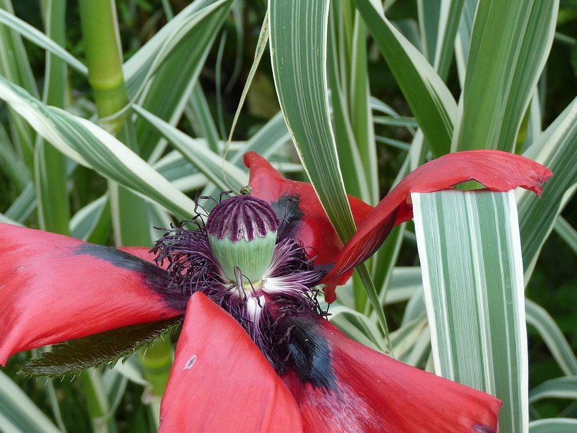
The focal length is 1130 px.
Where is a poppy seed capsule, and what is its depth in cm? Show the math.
Position in the image: (242, 237)
Endpoints: (241, 195), (244, 279)
Size in pixels = √((244 - 241)² + (279 - 195)²) = 84 px
True size ≈ 2.3 cm
Distance = focal length × true size / size in pixels = 1130 × 2.3 / 84 = 30.9 cm
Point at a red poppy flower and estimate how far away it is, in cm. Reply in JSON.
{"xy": [246, 358], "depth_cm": 26.7}
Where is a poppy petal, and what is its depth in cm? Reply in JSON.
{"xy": [21, 292], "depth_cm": 27.6}
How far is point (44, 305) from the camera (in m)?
0.272
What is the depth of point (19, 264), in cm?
28.4
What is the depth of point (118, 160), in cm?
33.7
